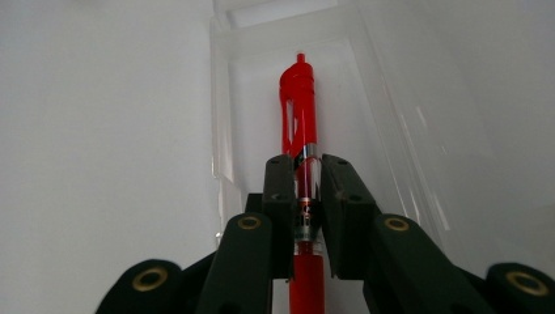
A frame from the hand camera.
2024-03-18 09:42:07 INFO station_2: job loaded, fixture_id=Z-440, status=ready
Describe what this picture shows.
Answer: A black two-fingered gripper is positioned around a red pen with a clear middle section, above a clear plastic container on a pale surface.
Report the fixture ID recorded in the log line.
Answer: Z-440
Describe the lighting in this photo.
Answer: Dim and soft
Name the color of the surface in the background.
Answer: Pale grey or white
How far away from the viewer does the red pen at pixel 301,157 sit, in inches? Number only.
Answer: 3.7
